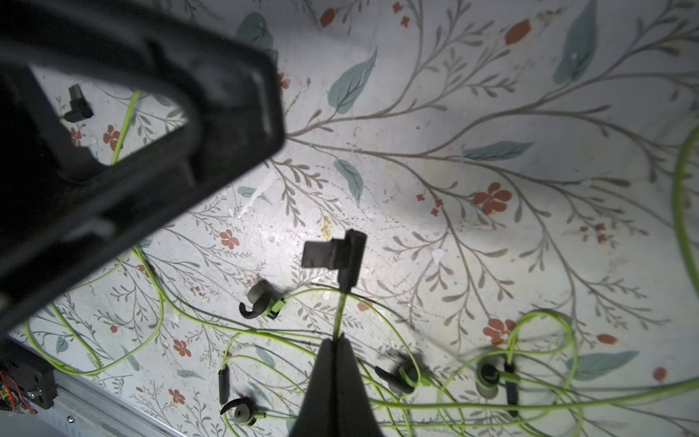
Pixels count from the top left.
So how far away from us is the spot at pixel (439, 158) in this picture (centimeters)? 12.5cm from the camera.
Estimate how far from the lens the spot at pixel (188, 299) is. In centimeters, please. About 19.6cm from the camera.
Q: distance between the spot at pixel (439, 158) and the spot at pixel (577, 176) (centimeters)? roughly 6.2cm
I need to know which of the spot at pixel (282, 308) and the spot at pixel (275, 36) is farther from the camera. The spot at pixel (282, 308) is further away.
I'm trying to figure out if the spot at pixel (577, 176) or the spot at pixel (80, 374) is closer to the camera. Which? Going with the spot at pixel (577, 176).
